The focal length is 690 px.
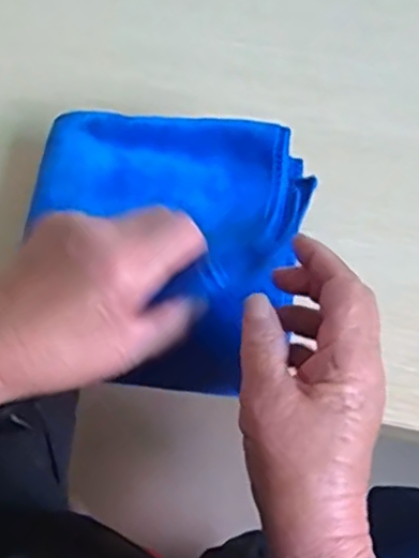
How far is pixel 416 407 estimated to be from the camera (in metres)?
0.40

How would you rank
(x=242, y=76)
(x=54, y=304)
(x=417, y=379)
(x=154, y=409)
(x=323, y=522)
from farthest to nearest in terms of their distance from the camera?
(x=154, y=409), (x=242, y=76), (x=417, y=379), (x=54, y=304), (x=323, y=522)

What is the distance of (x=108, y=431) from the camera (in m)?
1.01

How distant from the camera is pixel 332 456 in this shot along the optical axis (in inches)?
10.70

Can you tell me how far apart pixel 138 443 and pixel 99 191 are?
25.80 inches

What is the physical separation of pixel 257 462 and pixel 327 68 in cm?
34.0

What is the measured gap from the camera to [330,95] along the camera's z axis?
512 millimetres

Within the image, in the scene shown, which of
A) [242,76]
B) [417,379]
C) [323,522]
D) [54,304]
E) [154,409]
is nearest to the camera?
[323,522]

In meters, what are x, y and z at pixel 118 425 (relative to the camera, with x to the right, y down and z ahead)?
(-0.137, 0.221, 1.015)

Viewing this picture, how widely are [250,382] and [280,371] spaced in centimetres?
1.4

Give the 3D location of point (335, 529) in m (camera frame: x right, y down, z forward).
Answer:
(0.050, 0.099, 0.268)

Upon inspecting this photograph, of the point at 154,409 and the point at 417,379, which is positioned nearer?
the point at 417,379

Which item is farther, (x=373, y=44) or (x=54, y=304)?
(x=373, y=44)

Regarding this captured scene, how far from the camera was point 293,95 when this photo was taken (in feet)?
1.68

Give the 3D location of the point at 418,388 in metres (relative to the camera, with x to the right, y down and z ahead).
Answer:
(0.122, 0.064, 0.404)

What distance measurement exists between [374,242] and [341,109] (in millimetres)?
114

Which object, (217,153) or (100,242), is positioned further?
(217,153)

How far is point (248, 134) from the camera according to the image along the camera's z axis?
427mm

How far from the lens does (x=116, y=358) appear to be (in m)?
0.32

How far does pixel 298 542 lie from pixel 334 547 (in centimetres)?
1.4

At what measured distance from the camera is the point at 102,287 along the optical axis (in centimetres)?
30.2

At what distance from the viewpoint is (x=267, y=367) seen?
0.29 m

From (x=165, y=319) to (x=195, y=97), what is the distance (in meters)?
0.23
